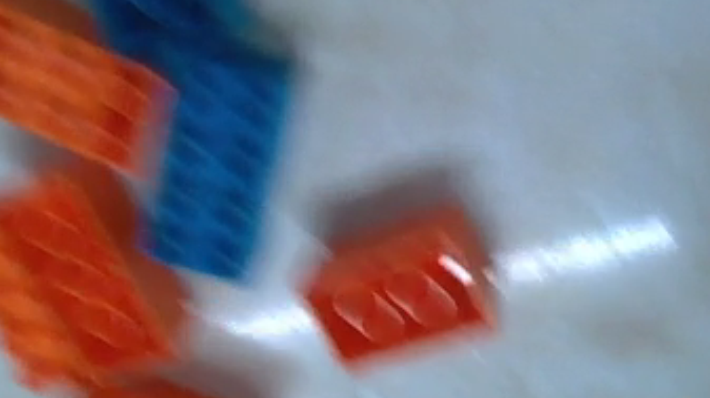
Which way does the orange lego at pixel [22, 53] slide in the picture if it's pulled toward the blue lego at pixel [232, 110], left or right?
right
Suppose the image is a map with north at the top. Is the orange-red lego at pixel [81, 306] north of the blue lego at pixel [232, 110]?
no
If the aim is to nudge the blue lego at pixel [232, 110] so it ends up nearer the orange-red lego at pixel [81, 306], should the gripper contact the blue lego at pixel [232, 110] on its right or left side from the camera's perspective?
right
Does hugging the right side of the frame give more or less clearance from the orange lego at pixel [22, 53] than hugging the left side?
more
